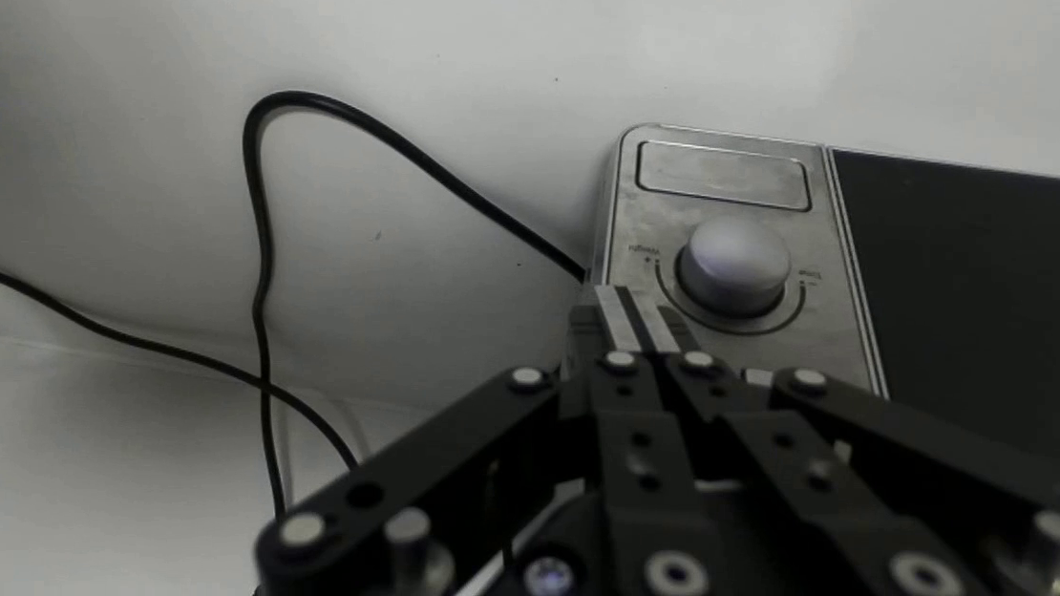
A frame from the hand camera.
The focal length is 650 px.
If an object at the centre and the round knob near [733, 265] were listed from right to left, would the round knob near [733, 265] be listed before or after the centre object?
before

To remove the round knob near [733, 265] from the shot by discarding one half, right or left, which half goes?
right

